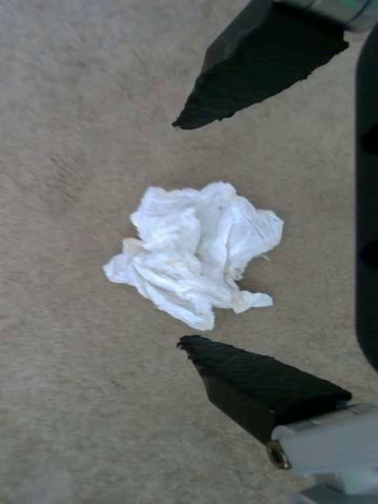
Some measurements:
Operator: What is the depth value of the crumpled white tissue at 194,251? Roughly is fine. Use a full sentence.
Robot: Seen from the camera, the crumpled white tissue at 194,251 lies at a depth of 19 cm.
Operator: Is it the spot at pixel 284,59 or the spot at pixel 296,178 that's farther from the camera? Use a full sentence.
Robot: Seen from the camera, of the spot at pixel 284,59 and the spot at pixel 296,178 the further one is the spot at pixel 296,178.
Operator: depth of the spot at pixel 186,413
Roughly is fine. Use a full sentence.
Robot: The distance from the camera to the spot at pixel 186,413 is 20 cm.
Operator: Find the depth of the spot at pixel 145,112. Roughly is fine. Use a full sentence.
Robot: The range from the camera to the spot at pixel 145,112 is 21 cm.
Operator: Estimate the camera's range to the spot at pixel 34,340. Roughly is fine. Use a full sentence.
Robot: From the viewpoint of this photo, the spot at pixel 34,340 is 21 cm away.
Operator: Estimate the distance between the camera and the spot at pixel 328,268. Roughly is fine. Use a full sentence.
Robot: From where the picture was taken, the spot at pixel 328,268 is about 20 cm away.
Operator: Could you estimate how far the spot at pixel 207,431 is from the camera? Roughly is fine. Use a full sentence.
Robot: The spot at pixel 207,431 sits 20 cm from the camera.
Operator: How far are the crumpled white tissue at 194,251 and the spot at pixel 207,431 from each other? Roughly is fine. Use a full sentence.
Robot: A straight line from the crumpled white tissue at 194,251 to the spot at pixel 207,431 would be 14 cm long.
